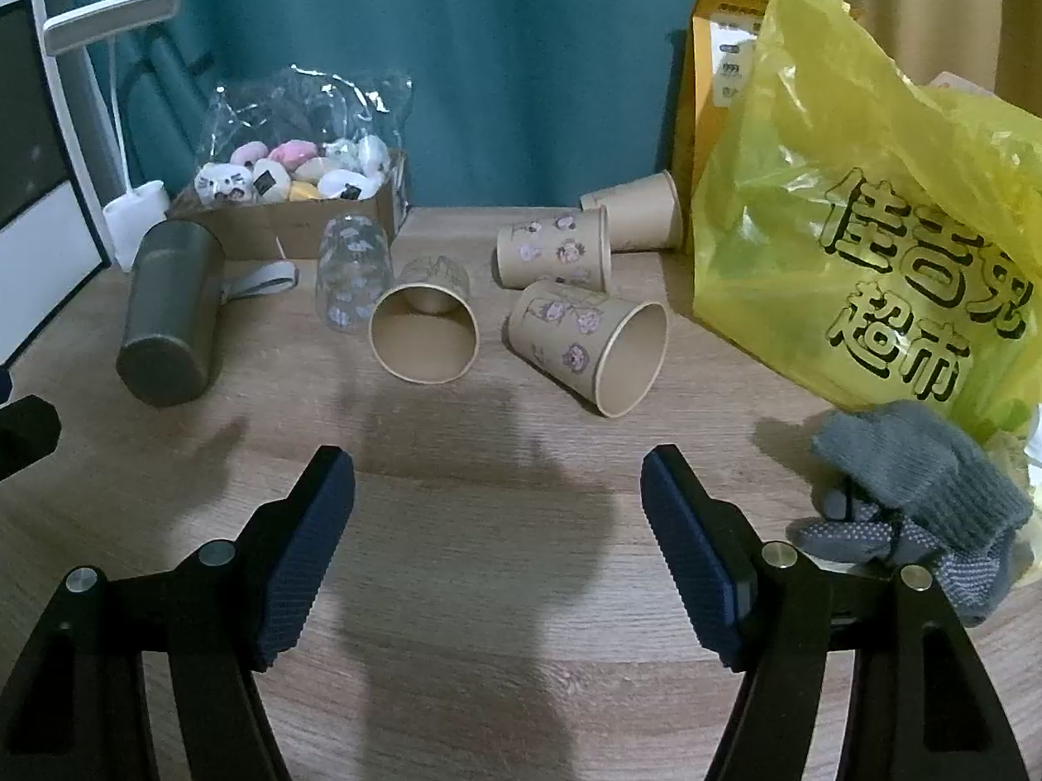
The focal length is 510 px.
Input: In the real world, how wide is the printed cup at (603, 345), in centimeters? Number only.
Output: 6.0
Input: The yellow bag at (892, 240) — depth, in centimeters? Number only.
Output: 25.7
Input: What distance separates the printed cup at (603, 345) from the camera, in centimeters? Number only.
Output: 27.2
